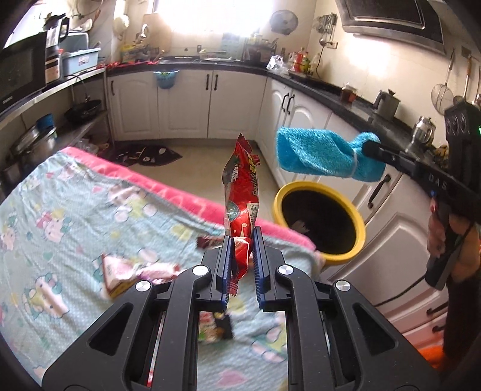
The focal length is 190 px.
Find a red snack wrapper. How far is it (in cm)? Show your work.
Location: (239, 178)
Opposite edges: (225, 214), (256, 215)
Size in pixels = √((256 − 225)² + (215 − 214)²) = 31 px
Real size ≈ 2.1 cm
Distance = focal length × real size ÷ size in pixels = 190 × 2.1 ÷ 31 = 12.9 cm
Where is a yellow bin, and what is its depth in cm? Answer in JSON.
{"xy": [316, 210], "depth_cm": 57.2}
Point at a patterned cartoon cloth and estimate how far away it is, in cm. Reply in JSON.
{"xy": [121, 222], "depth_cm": 27.4}
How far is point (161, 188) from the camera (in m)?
0.364
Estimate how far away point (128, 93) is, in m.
1.081
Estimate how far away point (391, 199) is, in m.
0.390
